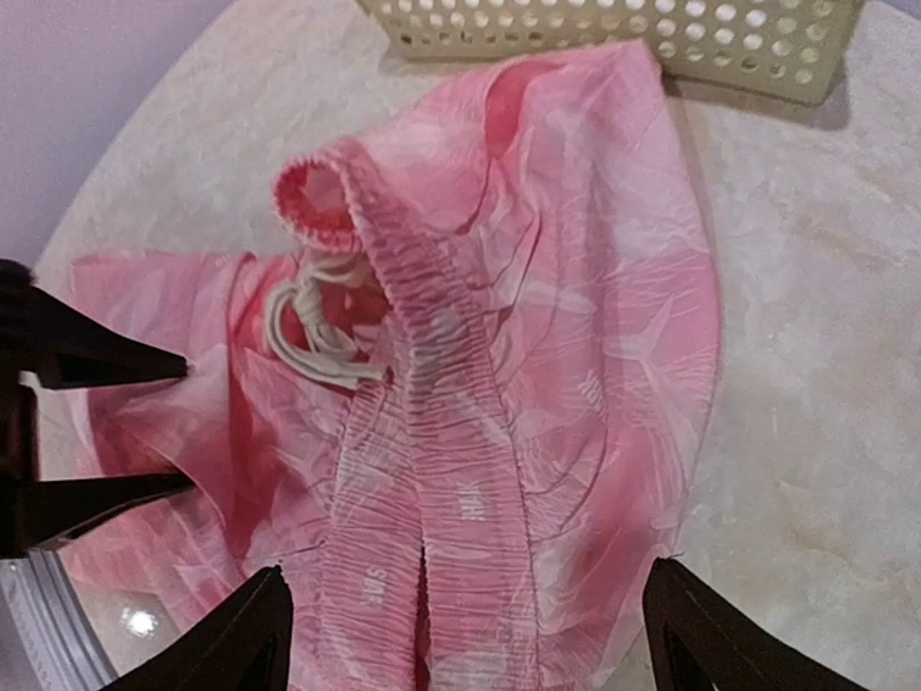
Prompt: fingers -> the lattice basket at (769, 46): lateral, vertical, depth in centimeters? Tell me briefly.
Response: It's 14.9 cm right, 14.4 cm up and 15.7 cm forward.

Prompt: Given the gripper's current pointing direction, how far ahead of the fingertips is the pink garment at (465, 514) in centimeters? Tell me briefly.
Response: The pink garment: 7.2 cm.

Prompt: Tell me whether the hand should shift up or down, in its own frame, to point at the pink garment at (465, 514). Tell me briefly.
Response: Move down.

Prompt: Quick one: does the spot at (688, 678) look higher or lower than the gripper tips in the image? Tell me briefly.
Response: In the image, the spot at (688, 678) appears lower than the gripper tips.

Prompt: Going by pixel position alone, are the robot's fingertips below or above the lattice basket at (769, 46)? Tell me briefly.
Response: The robot's fingertips appear below the lattice basket at (769, 46) in the 2D image.

